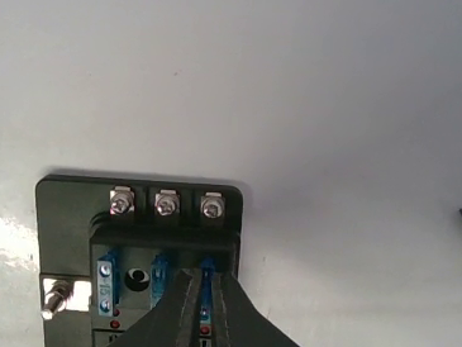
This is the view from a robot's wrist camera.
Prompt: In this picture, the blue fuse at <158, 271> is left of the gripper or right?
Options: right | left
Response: left

